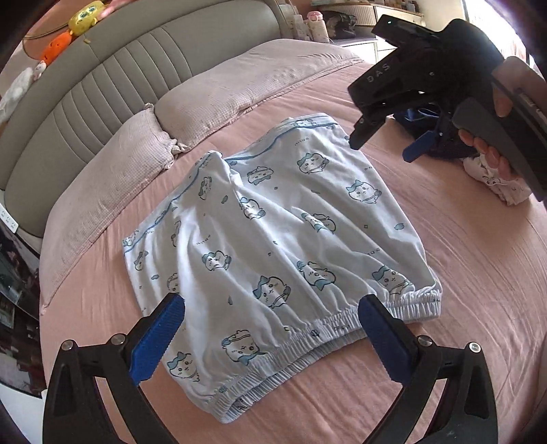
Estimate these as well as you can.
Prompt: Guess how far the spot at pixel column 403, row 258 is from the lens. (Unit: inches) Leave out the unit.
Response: 6.9

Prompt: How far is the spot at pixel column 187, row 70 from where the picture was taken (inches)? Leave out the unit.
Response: 21.0

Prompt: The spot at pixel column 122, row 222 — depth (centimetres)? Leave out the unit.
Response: 36.5

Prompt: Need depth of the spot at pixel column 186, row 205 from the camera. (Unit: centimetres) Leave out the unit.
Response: 30.1

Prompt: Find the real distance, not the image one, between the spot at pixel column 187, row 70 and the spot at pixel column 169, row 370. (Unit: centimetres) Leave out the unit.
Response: 82.6

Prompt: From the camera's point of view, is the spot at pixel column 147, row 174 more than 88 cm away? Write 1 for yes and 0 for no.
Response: 0

